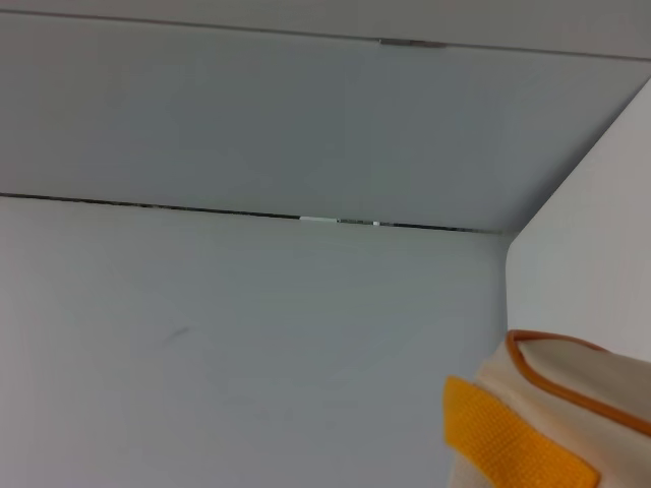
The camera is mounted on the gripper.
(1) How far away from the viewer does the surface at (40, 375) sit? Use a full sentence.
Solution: In camera coordinates, the surface at (40, 375) has a depth of 31.5 inches.
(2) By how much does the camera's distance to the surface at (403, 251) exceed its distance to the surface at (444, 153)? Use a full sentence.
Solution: The additional distance from the camera to the surface at (403, 251), beyond the surface at (444, 153), is 8.3 inches.
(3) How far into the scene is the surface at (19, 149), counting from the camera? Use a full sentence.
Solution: The z-distance from the camera to the surface at (19, 149) is 28.2 inches.
